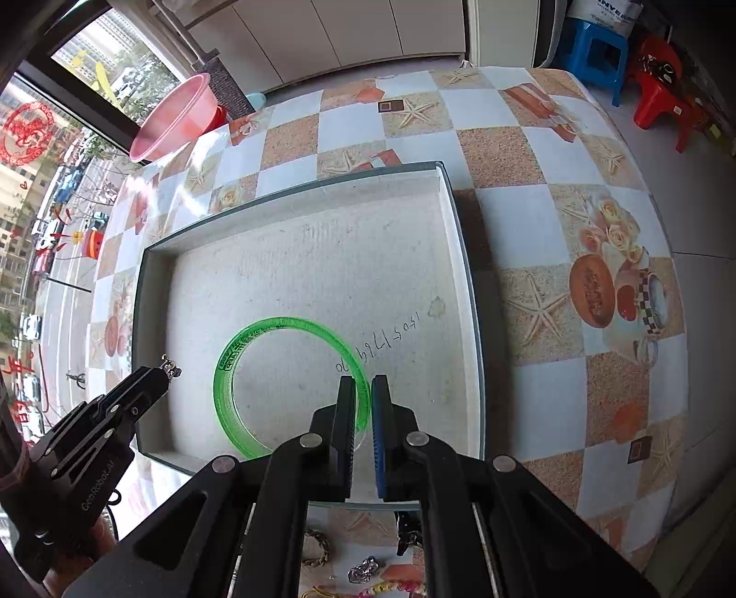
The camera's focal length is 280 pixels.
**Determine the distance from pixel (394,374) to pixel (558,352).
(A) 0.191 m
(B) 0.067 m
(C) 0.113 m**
C

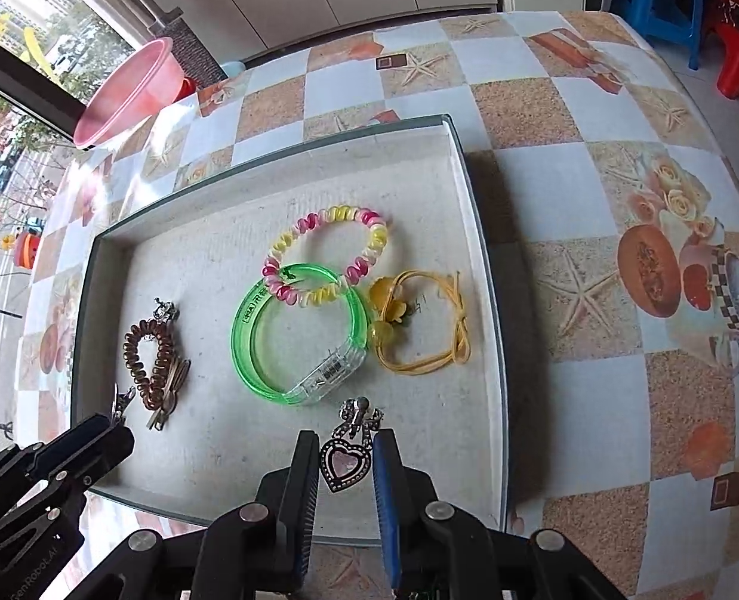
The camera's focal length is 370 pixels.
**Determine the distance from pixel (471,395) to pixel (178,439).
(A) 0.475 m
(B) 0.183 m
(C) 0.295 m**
B

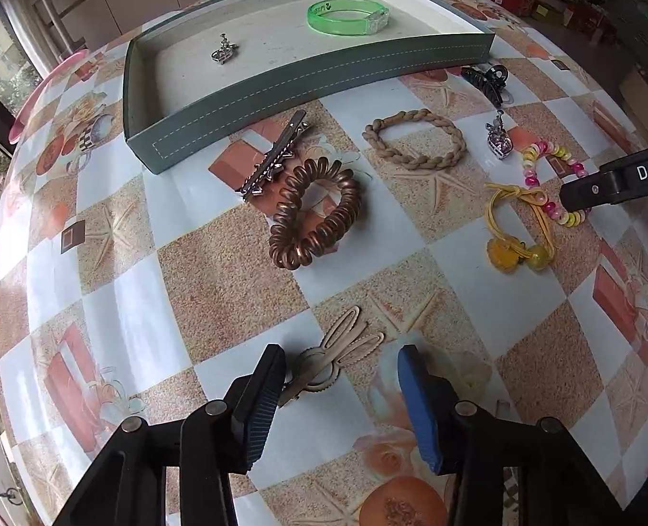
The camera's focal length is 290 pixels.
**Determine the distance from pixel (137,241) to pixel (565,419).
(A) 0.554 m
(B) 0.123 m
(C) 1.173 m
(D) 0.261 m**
D

